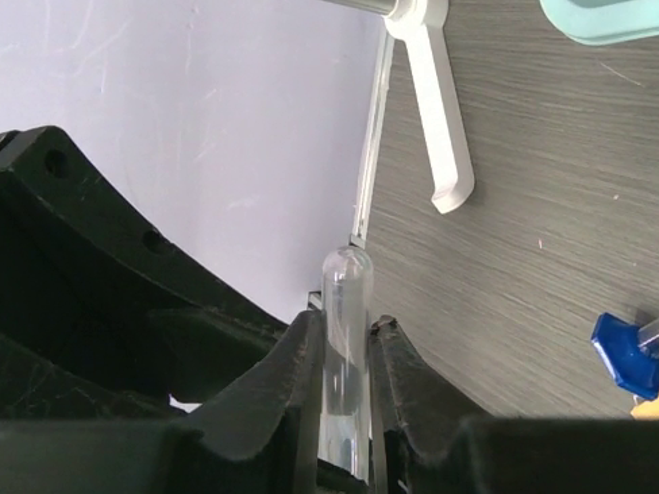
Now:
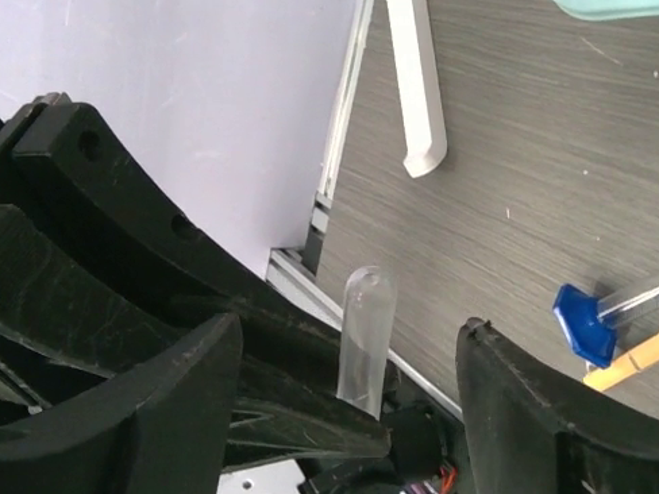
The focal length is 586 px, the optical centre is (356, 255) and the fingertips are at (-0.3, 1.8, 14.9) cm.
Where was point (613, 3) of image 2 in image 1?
[623, 25]
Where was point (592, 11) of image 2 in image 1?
[600, 36]
